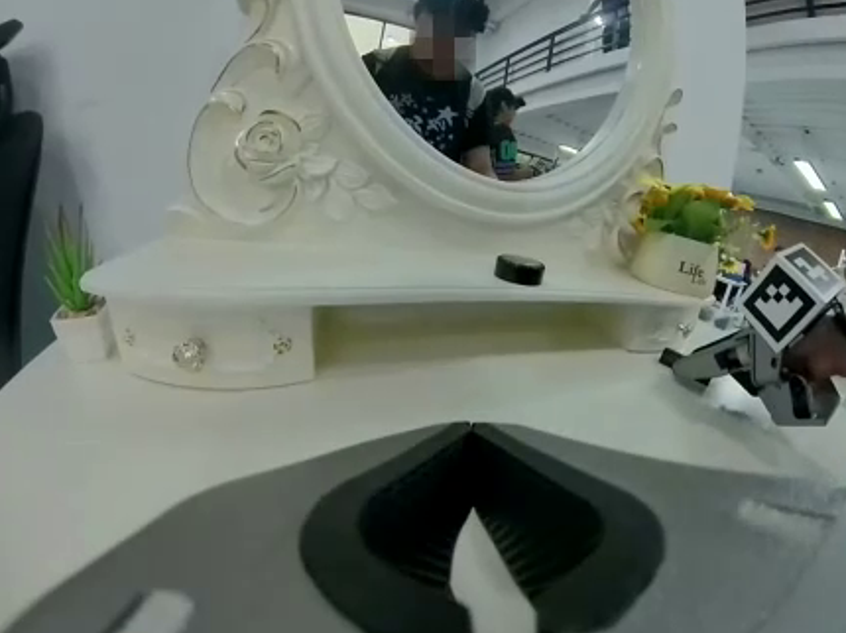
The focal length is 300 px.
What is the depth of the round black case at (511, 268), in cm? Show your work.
Physical span ≈ 4.6 cm
Endpoints: (494, 265), (541, 275)
Span in the image = √((541 − 494)² + (275 − 265)²) = 48 px
Depth = focal length × physical span / span in the image = 300 × 4.6 / 48 = 28.8 cm
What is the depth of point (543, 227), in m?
0.385
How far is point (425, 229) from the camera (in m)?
0.332
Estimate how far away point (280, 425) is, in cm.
17.5
